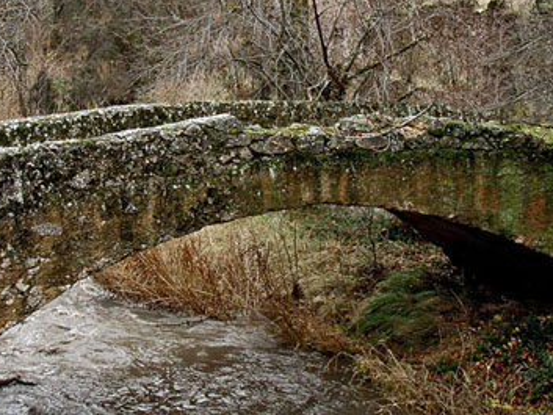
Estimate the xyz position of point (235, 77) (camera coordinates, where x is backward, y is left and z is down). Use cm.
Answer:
(-1203, 59, -189)

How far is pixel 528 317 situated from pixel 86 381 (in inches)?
166

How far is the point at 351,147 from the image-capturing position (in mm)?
6514

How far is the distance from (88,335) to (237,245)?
7.09 ft

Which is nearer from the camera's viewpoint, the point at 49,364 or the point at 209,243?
the point at 49,364

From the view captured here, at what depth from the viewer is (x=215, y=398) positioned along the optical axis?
24.6 feet

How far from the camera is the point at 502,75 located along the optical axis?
11818mm

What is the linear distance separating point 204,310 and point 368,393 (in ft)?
8.75

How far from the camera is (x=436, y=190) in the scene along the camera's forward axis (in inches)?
276

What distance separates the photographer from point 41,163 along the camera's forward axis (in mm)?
5221

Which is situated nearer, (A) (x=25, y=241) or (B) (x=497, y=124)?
(A) (x=25, y=241)

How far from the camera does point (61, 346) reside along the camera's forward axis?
8541mm

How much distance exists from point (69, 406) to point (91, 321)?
231cm

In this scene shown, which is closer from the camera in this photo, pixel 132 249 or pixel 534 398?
pixel 132 249

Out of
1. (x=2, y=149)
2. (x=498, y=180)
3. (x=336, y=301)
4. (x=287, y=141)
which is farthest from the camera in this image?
(x=336, y=301)

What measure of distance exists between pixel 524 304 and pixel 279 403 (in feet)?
9.06

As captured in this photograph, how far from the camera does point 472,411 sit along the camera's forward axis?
23.3 feet

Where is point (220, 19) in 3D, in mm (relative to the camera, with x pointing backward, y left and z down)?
(-11399, 779, -2603)

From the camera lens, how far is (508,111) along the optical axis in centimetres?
1204

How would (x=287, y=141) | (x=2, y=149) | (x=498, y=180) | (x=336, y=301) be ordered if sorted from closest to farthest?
1. (x=2, y=149)
2. (x=287, y=141)
3. (x=498, y=180)
4. (x=336, y=301)

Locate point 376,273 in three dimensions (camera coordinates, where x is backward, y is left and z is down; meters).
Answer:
(-10.01, -1.17, 0.78)

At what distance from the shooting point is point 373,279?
9868 millimetres

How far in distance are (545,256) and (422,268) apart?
2.35m
